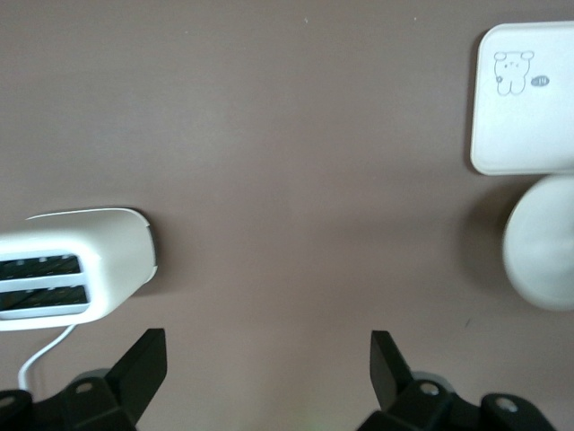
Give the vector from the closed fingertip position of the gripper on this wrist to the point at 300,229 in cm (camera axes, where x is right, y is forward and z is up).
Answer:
(2.7, 42.2, 4.5)

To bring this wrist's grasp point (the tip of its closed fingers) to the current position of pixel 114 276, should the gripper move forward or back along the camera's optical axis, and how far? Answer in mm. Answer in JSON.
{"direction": "forward", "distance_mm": 293}

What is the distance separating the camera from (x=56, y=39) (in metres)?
0.525

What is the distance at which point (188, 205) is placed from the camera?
57.8cm

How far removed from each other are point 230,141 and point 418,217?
0.334 metres

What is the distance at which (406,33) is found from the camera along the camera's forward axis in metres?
0.522

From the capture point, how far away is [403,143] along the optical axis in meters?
0.556

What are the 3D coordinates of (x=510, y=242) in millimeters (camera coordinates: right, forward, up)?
(374, 583, -40)

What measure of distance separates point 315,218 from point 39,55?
0.497m

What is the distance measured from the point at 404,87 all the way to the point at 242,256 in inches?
14.88

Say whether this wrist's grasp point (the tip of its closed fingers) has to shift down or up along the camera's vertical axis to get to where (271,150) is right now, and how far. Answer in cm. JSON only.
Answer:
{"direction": "up", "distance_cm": 17.3}

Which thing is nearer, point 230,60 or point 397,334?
point 230,60

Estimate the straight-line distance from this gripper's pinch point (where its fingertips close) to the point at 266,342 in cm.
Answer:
49.5

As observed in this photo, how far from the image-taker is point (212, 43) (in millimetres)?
525

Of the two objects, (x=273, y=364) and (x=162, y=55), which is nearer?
(x=162, y=55)

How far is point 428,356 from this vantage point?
0.636 metres

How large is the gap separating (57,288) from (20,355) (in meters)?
0.259

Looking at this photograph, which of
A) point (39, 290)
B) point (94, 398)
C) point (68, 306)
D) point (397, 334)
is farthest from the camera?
point (397, 334)

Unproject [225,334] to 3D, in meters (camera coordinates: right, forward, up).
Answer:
(-0.116, 0.628, -0.208)

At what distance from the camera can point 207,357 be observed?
63.8 cm

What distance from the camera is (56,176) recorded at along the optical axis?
22.37 inches

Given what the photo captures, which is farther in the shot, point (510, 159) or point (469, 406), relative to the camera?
point (510, 159)

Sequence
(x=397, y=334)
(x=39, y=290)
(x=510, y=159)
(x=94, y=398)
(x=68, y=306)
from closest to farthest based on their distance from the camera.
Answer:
1. (x=94, y=398)
2. (x=68, y=306)
3. (x=39, y=290)
4. (x=510, y=159)
5. (x=397, y=334)

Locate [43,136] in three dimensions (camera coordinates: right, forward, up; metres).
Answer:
(-0.397, 0.555, 0.133)

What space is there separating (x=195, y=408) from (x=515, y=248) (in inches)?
25.58

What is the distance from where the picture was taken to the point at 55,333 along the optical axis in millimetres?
628

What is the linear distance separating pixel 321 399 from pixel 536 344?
1.340 feet
